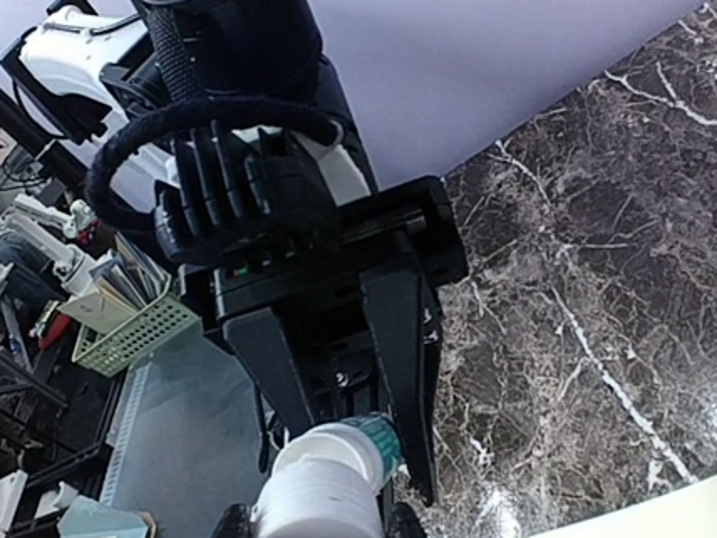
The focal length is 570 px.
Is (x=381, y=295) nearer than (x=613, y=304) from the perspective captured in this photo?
Yes

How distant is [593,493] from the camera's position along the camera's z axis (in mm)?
346

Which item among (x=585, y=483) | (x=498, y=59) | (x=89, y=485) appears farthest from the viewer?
(x=89, y=485)

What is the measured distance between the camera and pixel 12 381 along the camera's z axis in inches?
121.71

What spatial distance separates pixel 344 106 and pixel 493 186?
1.340 ft

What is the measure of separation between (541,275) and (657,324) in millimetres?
130

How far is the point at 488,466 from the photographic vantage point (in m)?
0.415

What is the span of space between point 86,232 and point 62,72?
1018mm

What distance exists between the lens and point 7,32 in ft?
1.961

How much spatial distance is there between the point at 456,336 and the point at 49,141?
59.3cm

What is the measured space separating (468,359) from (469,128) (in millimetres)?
341

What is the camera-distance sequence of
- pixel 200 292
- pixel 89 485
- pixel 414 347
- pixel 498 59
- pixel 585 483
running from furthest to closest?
pixel 89 485, pixel 498 59, pixel 585 483, pixel 200 292, pixel 414 347

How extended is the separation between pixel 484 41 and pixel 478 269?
0.284 meters

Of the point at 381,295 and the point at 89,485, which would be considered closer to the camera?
the point at 381,295

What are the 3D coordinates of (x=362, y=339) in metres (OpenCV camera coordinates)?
(0.002, 0.026, 0.215)

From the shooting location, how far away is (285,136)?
0.123 metres

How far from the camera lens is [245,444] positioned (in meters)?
0.616

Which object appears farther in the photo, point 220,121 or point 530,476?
point 530,476

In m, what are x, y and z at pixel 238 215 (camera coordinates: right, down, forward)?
(-0.025, -0.011, 0.116)

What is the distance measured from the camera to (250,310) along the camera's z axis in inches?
7.47

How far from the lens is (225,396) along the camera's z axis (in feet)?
2.317

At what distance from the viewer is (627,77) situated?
58.4 centimetres

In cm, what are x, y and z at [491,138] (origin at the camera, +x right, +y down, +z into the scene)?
(17.6, -16.9, 72.6)
